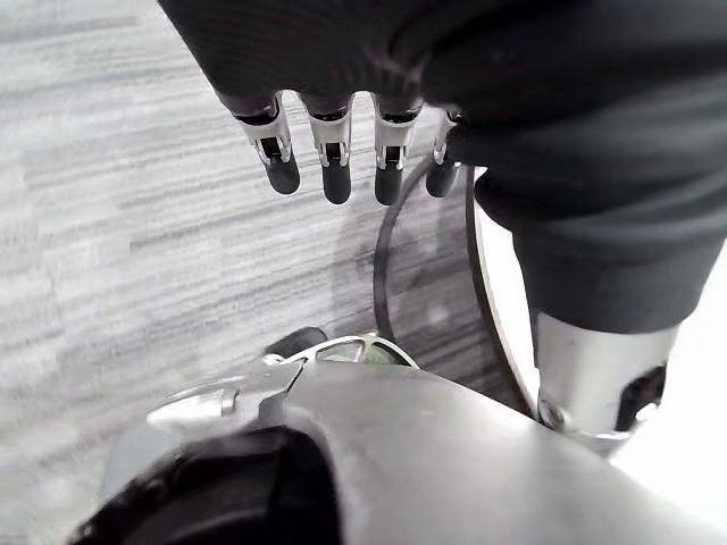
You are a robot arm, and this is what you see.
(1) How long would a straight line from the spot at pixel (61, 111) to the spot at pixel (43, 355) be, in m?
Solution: 0.378 m
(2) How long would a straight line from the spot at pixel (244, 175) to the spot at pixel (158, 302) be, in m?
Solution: 0.250 m
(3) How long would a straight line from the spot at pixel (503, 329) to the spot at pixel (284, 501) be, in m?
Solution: 0.186 m
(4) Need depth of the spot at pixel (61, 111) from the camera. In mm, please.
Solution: 537 mm
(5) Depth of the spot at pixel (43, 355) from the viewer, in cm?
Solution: 50.1 cm
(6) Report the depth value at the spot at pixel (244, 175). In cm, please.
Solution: 59.0 cm
